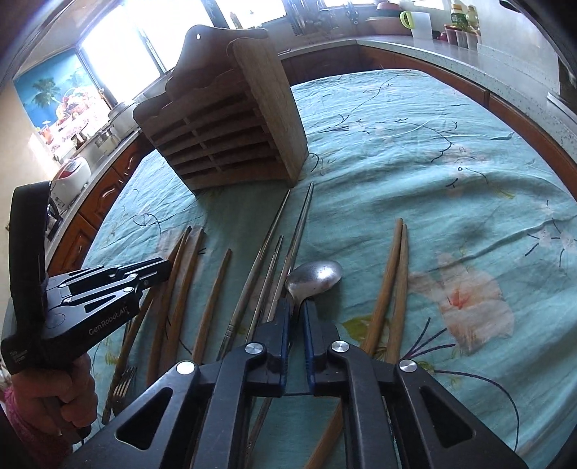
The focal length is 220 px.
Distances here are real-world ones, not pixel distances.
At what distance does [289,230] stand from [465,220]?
131mm

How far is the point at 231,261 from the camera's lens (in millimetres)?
168

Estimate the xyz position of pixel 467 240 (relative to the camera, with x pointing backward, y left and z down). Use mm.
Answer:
(-112, -114, -5)

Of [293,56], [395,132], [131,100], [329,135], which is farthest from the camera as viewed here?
[131,100]

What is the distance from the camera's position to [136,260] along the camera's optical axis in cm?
22.3

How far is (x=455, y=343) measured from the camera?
8.5 centimetres

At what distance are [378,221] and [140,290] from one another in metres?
0.184

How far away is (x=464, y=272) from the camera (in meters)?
0.103

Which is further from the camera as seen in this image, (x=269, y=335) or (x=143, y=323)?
(x=143, y=323)

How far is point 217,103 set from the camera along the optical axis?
138 mm

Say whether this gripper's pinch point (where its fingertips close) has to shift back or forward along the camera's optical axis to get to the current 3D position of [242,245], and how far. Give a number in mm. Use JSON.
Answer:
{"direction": "forward", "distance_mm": 45}

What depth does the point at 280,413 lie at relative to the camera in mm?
95

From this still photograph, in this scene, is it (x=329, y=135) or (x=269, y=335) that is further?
(x=329, y=135)

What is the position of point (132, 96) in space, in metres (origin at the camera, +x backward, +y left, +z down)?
(-1.324, 1.540, -1.445)

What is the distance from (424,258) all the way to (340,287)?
5.5cm

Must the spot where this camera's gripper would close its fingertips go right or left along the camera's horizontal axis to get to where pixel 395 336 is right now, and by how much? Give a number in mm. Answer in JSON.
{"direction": "right", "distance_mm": 52}

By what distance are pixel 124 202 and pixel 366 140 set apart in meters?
0.466

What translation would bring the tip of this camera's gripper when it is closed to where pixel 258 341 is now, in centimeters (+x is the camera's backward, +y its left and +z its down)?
(4.4, 1.6, 0.2)

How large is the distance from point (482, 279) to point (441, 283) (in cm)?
2.9

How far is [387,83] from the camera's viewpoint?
0.973 feet

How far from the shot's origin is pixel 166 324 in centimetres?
15.4

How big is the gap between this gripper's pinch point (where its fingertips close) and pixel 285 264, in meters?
0.033

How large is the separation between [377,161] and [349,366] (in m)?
0.171

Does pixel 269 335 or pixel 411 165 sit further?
pixel 411 165

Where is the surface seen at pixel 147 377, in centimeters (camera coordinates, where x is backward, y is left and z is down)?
(-12.5, 11.5, 10.2)

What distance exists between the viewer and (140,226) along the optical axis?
0.268 metres

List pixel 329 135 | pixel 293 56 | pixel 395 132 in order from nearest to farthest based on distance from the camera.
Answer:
pixel 395 132 < pixel 329 135 < pixel 293 56
